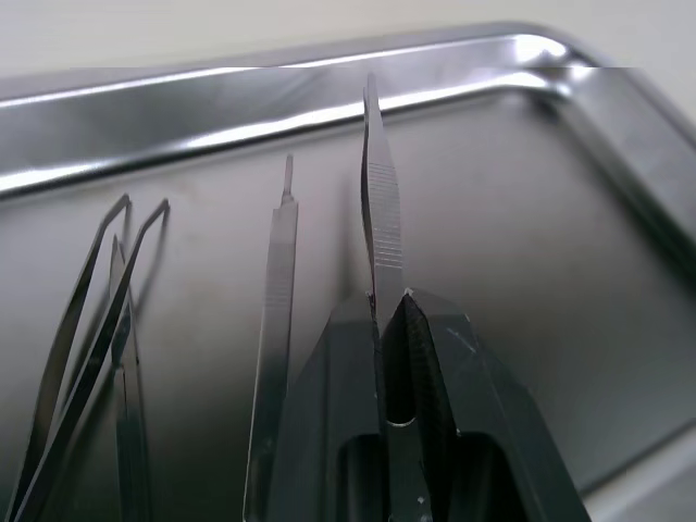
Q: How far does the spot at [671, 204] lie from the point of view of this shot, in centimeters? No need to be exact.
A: In this image, the depth of the spot at [671, 204] is roughly 17 cm.
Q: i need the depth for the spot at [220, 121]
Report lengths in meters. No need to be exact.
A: From where the picture was taken, the spot at [220, 121] is about 0.15 m away.
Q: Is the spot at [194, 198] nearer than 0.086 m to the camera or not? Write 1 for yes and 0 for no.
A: 0
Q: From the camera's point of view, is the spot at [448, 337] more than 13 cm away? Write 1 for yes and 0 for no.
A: 0
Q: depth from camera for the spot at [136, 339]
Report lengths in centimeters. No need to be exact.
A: The camera sees the spot at [136, 339] at a depth of 12 cm.
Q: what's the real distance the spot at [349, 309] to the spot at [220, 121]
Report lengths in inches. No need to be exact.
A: The segment joining the spot at [349, 309] and the spot at [220, 121] has a length of 4 in.
